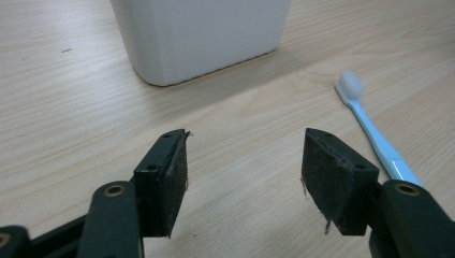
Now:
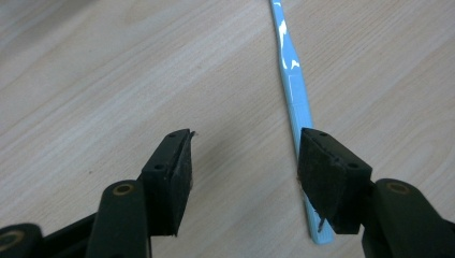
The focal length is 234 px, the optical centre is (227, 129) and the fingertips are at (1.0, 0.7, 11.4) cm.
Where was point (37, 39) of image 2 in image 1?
[171, 119]
